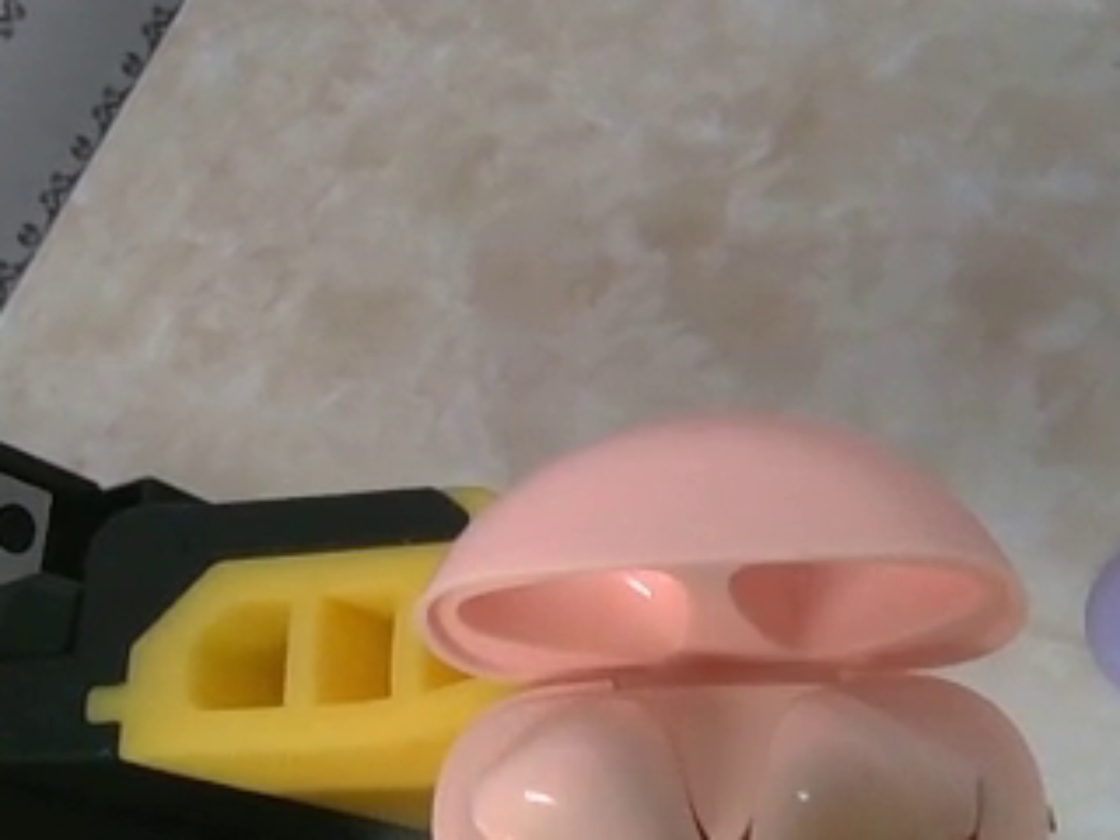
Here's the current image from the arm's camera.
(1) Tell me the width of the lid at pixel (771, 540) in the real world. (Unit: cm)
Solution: 2.0 centimetres, roughly.
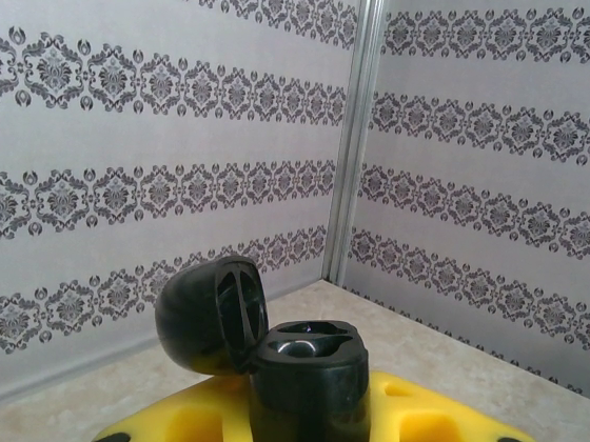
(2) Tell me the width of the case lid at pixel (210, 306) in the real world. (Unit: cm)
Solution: 1.9 centimetres, roughly.
